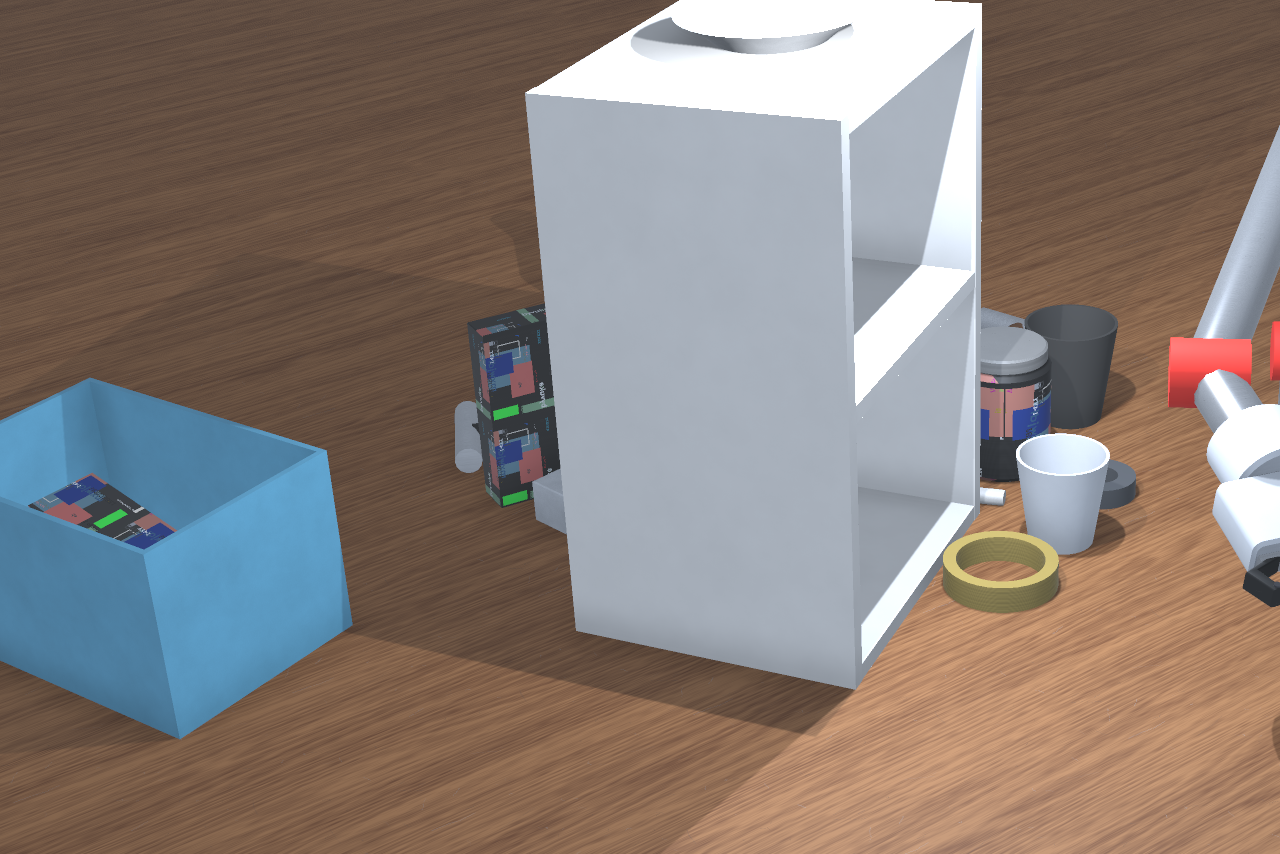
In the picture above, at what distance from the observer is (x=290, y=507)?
1.724 meters

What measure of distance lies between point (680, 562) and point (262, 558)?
1.117 ft

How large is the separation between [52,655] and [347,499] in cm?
37.0

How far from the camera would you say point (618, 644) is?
176.2 cm

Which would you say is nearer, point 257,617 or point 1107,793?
point 1107,793

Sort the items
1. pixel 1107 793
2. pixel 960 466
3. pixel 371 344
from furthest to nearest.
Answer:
pixel 371 344, pixel 960 466, pixel 1107 793

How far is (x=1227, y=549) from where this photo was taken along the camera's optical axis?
1833 mm

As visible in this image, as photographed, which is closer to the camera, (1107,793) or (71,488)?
(1107,793)

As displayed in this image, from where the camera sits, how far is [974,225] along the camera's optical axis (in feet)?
5.854

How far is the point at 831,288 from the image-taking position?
1.529 metres

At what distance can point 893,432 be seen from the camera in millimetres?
1909

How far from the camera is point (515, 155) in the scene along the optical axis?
115.05 inches

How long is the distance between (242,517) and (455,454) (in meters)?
0.408

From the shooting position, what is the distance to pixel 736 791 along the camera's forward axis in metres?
1.566

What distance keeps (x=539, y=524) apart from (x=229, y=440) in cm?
31.0

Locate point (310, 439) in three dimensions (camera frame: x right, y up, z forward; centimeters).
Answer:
(-33.8, -1.3, 215.5)

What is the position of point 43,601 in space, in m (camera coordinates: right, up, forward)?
(-0.489, -0.143, 1.722)
